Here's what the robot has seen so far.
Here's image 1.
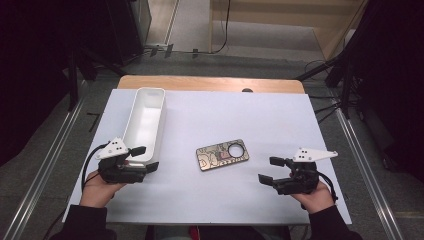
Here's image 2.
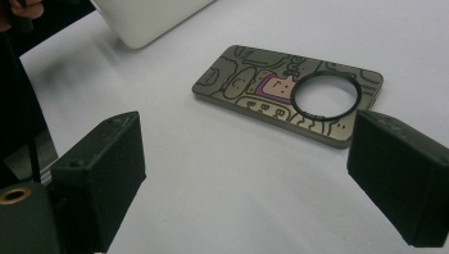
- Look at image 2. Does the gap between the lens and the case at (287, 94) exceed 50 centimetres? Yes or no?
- no
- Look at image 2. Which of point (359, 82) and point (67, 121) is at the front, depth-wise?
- point (359, 82)
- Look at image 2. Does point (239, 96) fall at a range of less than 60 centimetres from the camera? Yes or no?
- yes
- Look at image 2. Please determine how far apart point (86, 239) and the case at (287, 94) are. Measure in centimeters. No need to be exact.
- 20 centimetres
